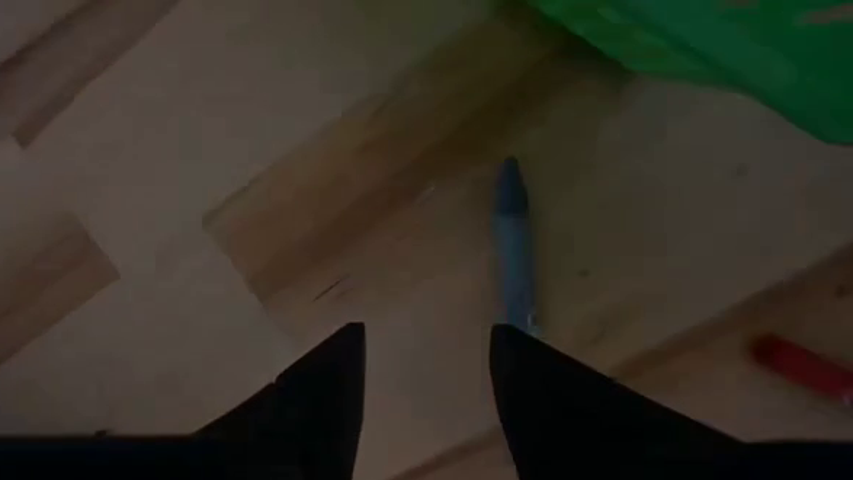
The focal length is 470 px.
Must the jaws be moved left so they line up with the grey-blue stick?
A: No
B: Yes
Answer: A
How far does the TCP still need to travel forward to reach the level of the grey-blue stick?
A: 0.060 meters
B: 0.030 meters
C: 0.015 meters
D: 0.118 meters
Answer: C
